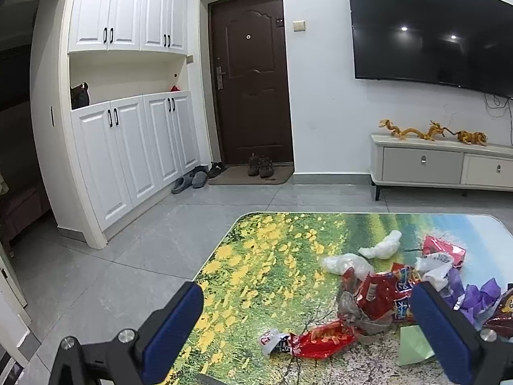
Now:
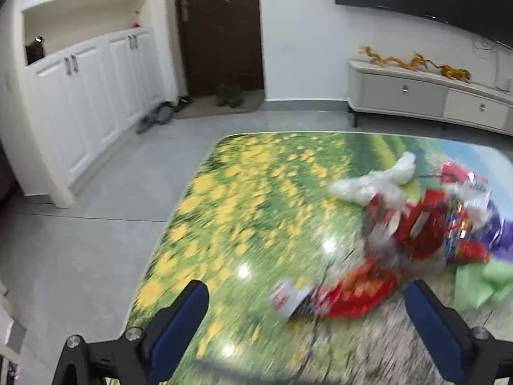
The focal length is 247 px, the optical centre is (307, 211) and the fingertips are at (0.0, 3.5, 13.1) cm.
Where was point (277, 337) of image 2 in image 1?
[260, 368]
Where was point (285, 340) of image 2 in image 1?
[265, 371]
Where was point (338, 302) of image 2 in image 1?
[306, 346]
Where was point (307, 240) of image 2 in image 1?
[296, 302]
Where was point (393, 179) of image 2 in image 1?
[376, 255]
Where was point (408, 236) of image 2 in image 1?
[366, 301]
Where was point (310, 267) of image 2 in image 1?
[295, 322]
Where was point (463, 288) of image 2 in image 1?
[409, 344]
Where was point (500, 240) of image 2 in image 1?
[462, 303]
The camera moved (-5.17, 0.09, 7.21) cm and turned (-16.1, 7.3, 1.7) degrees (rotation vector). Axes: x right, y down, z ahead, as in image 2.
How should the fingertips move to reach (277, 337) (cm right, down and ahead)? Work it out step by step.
Match in image 1: (260, 368)
Lens distortion: too large to triangulate
Depth ≈ 17.5 cm
Right of the camera ≈ -2.4 cm
Down from the camera ≈ 9.9 cm
Offset = (right, down, depth) − fingertips = (-2.4, 9.9, 17.5) − (0.0, 3.5, 13.1) = (-2.4, 6.4, 4.4) cm
Between the fingers? no
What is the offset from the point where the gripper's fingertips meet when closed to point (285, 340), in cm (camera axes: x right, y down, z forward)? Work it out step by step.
Match in image 1: (265, 371)
Lens distortion: too large to triangulate
Depth ≈ 17.4 cm
Right of the camera ≈ -1.8 cm
Down from the camera ≈ 10.1 cm
Offset = (right, down, depth) − fingertips = (-1.8, 10.1, 17.4) − (0.0, 3.5, 13.1) = (-1.8, 6.6, 4.3) cm
Between the fingers? no
